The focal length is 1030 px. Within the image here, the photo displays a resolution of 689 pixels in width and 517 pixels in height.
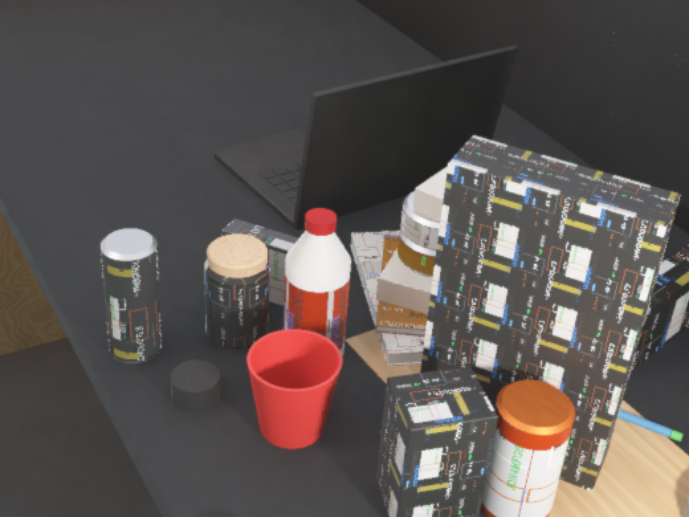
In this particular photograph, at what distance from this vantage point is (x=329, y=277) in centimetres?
99.4

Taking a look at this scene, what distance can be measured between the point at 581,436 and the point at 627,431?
0.118 metres

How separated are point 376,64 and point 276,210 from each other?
501 millimetres

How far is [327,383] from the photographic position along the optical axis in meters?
0.919

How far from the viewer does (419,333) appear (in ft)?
3.557

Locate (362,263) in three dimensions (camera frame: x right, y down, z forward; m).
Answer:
(0.021, 0.005, 1.189)

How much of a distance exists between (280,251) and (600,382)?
38.7 cm

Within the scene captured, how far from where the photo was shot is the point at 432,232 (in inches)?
42.10

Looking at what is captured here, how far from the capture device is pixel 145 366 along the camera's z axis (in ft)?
3.436

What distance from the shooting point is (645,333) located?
3.494 feet

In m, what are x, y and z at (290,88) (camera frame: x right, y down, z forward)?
(-0.084, -0.266, 1.600)

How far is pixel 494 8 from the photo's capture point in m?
1.565

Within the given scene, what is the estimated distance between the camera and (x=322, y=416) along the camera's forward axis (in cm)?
95.4

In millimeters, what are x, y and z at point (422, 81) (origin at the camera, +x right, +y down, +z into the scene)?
(93, -212, 1223)

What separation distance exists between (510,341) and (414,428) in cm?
13.5

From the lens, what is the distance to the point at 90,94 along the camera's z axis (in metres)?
1.536
